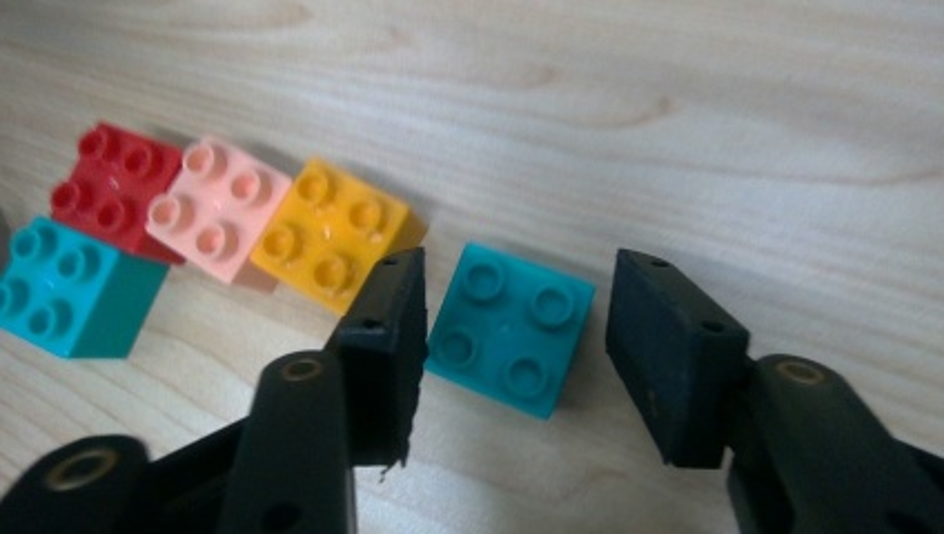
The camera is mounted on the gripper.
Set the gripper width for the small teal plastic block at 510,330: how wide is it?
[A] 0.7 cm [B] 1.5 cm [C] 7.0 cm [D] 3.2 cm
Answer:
[D] 3.2 cm
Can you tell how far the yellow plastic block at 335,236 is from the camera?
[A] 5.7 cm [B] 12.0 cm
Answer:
[B] 12.0 cm
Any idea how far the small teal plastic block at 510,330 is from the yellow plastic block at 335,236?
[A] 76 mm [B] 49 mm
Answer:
[B] 49 mm
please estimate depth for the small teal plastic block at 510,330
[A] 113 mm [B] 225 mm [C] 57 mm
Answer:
[A] 113 mm
